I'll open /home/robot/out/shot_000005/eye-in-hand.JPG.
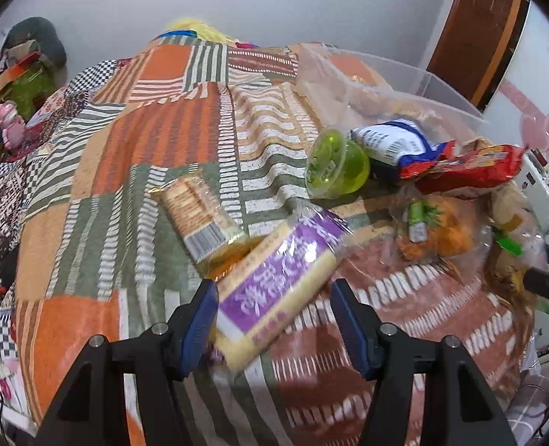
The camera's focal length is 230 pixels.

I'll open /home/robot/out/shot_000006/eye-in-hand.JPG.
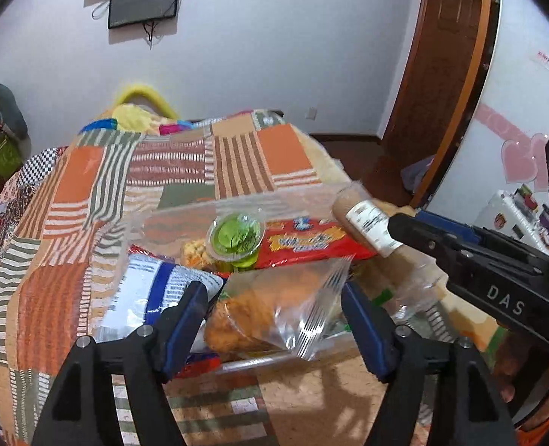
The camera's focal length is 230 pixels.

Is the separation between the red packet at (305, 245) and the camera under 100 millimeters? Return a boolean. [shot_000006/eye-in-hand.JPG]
False

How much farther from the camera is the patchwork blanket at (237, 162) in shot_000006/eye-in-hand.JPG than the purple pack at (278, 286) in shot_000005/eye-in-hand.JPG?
402 millimeters

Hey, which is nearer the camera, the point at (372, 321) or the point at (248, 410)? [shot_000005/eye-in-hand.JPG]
The point at (372, 321)

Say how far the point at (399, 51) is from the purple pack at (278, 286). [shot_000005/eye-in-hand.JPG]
Approx. 2303 millimeters

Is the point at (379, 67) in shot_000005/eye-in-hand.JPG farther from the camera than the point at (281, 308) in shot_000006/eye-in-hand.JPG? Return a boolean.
True

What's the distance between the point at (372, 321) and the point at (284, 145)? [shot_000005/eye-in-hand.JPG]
Approx. 180 millimeters

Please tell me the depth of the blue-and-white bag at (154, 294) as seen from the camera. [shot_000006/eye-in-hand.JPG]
Approx. 121 millimeters

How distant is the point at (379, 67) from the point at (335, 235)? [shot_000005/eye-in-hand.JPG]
Approx. 309 millimeters

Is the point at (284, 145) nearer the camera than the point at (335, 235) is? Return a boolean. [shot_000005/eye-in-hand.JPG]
False

